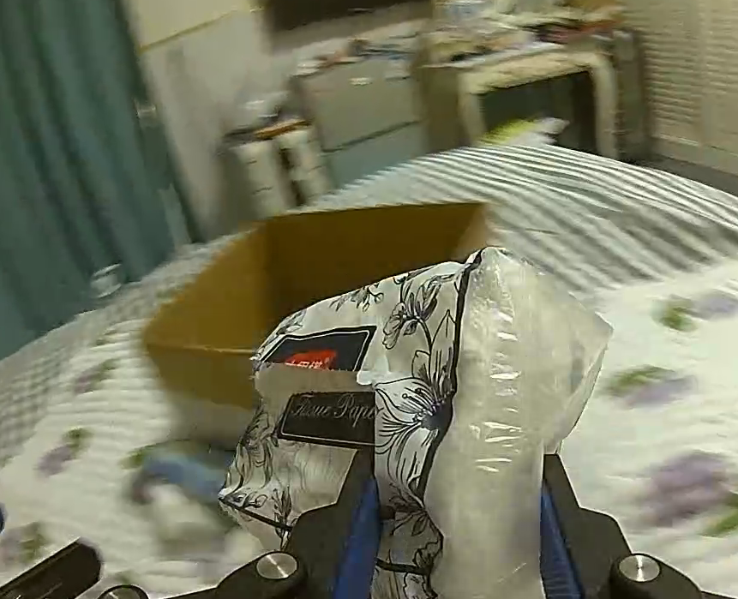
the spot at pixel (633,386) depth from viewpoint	303 mm
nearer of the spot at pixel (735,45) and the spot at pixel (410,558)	the spot at pixel (410,558)
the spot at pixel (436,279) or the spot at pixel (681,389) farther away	the spot at pixel (681,389)
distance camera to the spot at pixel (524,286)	121 mm
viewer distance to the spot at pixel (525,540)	100 mm
